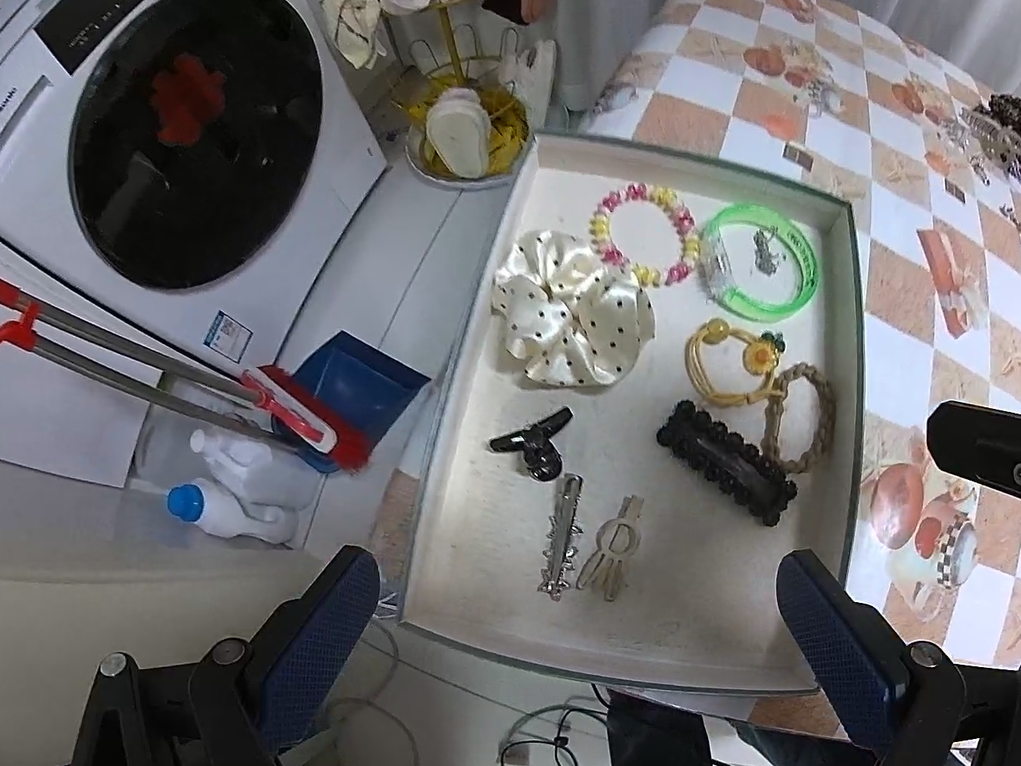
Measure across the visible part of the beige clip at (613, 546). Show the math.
True span ≈ 5.2 cm
Endpoints: (596, 589), (634, 496)
Apparent span = √((634 − 596)² + (589 − 496)²) = 100 px
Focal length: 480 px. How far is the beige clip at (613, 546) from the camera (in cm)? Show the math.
Distance = focal length × true span / apparent span = 480 × 5.2 / 100 = 25.0 cm
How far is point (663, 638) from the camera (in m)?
0.225
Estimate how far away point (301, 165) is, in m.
0.682
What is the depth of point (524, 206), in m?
0.283
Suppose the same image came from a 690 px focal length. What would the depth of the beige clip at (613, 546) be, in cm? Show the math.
Distance = focal length × true span / apparent span = 690 × 5.2 / 100 = 35.9 cm
